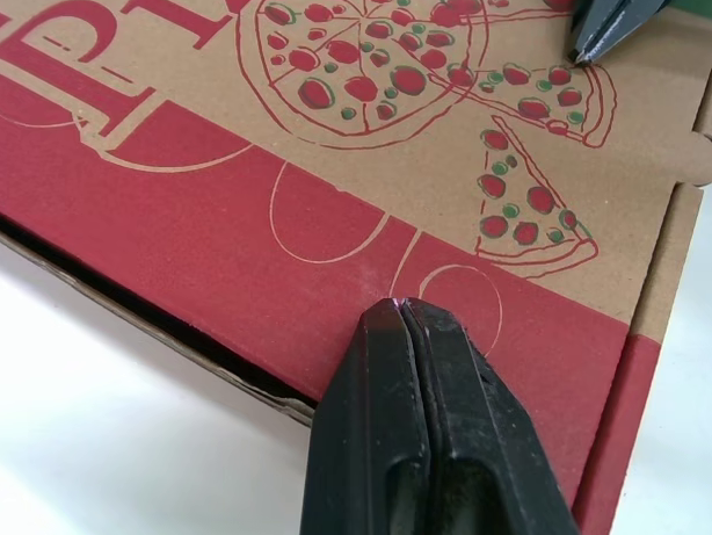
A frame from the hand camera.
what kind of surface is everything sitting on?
A plain white surface
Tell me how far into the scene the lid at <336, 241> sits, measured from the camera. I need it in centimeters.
11.0 cm
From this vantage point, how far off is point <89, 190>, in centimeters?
11.4 cm
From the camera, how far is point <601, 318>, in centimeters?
10.2 cm
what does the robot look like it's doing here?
It seems to be opening or closing a pizza box.
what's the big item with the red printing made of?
Corrugated cardboard
